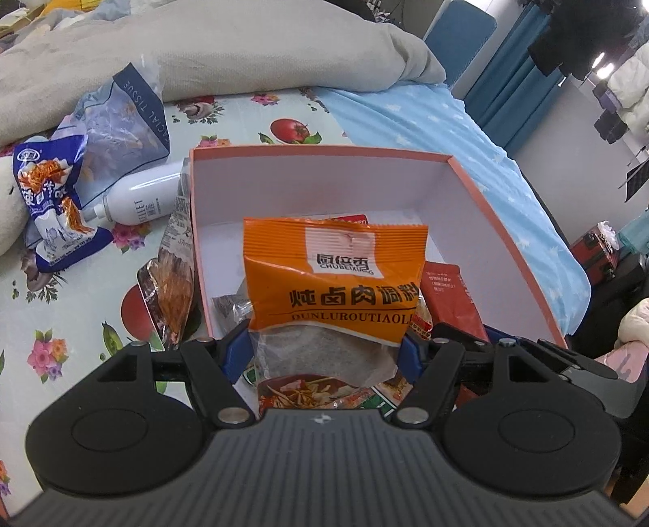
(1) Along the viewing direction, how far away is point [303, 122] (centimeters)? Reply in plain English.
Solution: Estimated at 50.1 centimeters.
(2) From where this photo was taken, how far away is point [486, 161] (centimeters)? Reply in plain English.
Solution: The camera is 66.2 centimeters from point [486, 161].
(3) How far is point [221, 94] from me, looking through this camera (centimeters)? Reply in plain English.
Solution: The depth is 47.8 centimeters.
